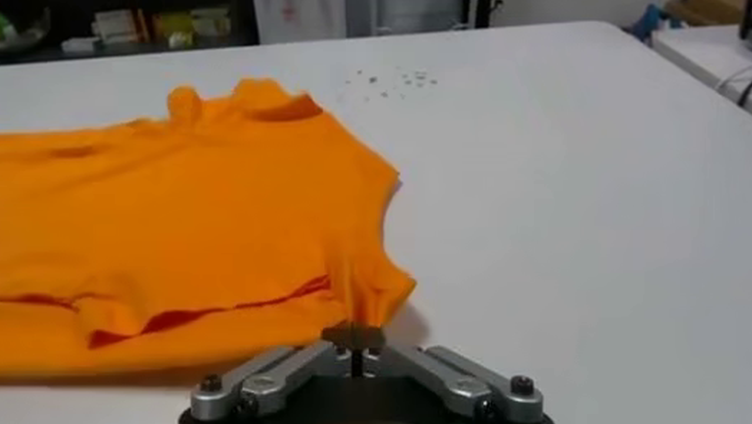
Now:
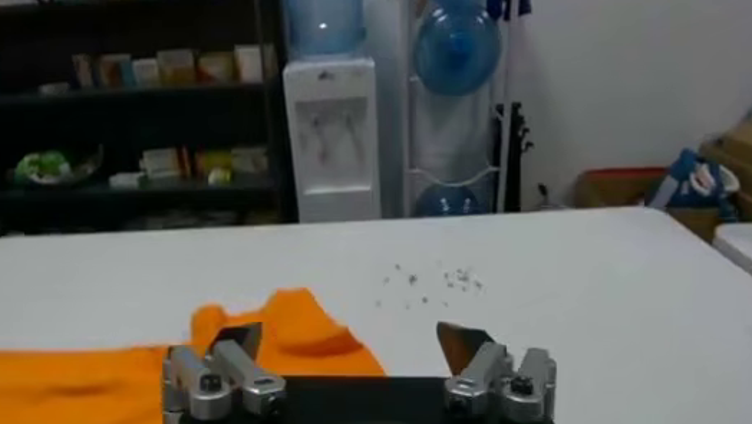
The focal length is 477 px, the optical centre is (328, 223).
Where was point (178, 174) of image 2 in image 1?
[136, 38]
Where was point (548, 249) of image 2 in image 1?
[501, 54]
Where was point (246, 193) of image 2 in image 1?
hidden
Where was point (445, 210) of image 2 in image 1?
hidden
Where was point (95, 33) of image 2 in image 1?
out of view
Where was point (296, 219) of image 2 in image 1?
hidden
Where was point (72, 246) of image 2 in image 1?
[35, 72]
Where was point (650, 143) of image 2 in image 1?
[619, 0]
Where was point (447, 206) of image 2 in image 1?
hidden
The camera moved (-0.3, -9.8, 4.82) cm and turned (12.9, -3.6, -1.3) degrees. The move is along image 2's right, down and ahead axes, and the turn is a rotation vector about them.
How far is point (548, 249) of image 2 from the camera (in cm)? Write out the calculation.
Same point in image 1: (501, 54)
Lens distortion: small
Corrected for the turn = (501, 54) rotated by (-12.9, 3.6, 1.3) degrees = (528, 169)
Disparity in y = 169 - 249 = -80 px
Pixels from centre = 169 - 223 = -54 px
Depth = (focal length * move down - pixels from centre * move ahead) / disparity = (477 * (-9.8) - (-54) * 4.82) / (-80) = (-4674.6 - (-260.28)) / (-80) = -4414.32 / (-80) = 55.2 cm
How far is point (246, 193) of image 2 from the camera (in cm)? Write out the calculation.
Same point in image 1: hidden, so can't triangulate
Depth ~ 174.5 cm
